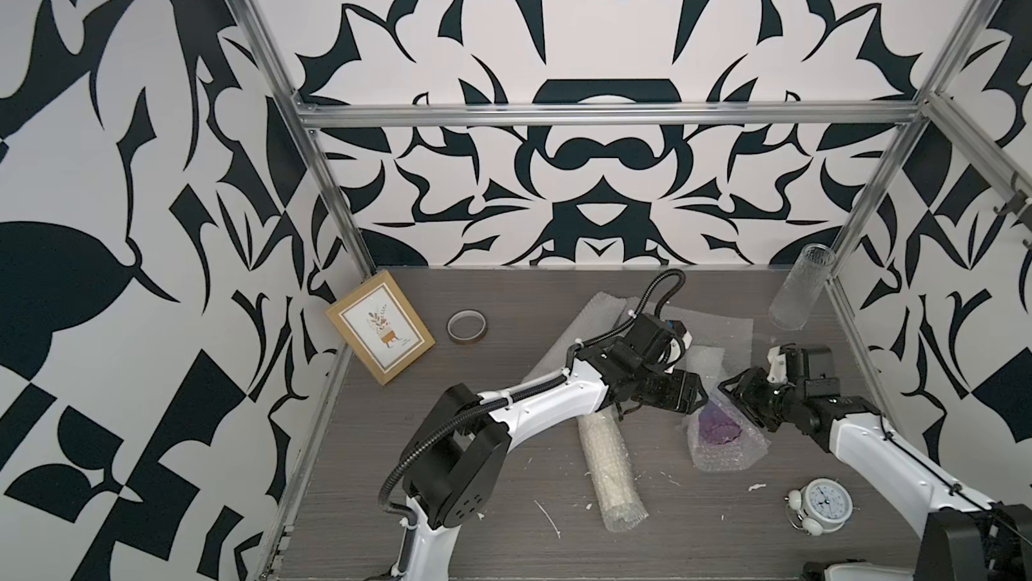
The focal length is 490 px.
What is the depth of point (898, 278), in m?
1.021
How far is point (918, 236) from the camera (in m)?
0.962
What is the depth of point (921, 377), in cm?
95.7
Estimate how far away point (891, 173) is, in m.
1.027
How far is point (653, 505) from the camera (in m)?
0.859
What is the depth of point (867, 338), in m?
1.142
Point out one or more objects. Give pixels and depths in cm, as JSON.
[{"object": "clear glass vase", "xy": [793, 302], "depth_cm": 109.0}, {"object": "white alarm clock", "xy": [823, 505], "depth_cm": 82.6}]
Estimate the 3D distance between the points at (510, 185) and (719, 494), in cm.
76.8
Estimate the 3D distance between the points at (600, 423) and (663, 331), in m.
0.282
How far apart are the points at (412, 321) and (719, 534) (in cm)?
72.4
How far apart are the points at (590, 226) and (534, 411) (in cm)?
71.1
